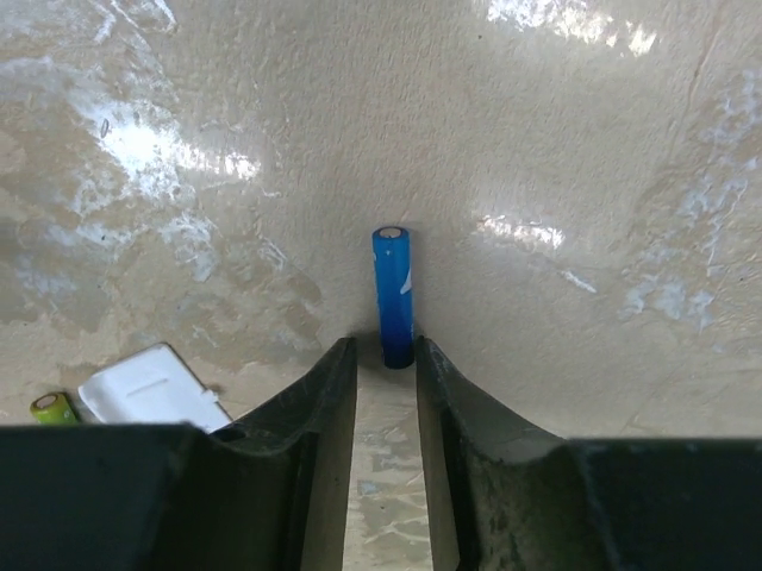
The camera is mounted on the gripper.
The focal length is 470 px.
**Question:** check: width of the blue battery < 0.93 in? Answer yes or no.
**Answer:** yes

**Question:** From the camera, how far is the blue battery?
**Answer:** 5.3 in

